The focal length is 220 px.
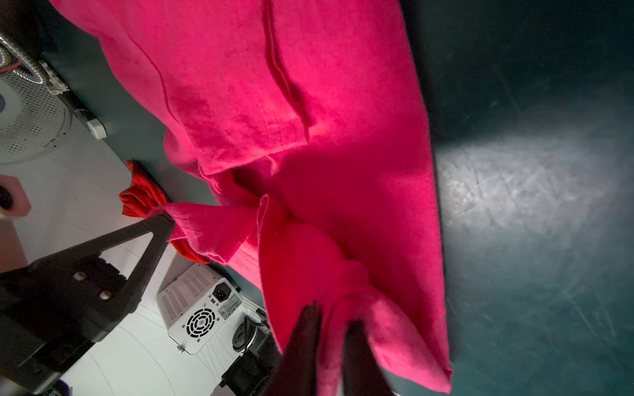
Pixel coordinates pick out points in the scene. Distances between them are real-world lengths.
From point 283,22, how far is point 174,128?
0.432 ft

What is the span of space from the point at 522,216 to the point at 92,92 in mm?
532

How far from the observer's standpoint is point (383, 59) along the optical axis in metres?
0.080

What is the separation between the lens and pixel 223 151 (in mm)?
142

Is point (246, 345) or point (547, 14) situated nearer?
point (547, 14)

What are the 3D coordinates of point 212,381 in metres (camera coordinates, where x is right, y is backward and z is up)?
(-0.349, -0.725, -0.567)

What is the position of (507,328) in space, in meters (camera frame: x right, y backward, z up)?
(0.109, -0.129, -0.072)

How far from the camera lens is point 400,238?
4.74 inches

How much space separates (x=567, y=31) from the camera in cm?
6.1

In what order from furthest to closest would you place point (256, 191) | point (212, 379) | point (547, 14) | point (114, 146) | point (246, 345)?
point (212, 379) → point (246, 345) → point (114, 146) → point (256, 191) → point (547, 14)

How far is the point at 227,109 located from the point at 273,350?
552mm

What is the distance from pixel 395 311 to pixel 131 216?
26.96 inches

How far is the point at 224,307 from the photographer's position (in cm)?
54.5

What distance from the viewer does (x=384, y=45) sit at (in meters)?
0.078

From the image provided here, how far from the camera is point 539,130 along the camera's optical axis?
0.246 ft

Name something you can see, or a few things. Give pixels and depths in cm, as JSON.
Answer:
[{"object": "shirt", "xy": [274, 86], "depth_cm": 10.2}]

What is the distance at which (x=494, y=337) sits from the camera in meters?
0.138
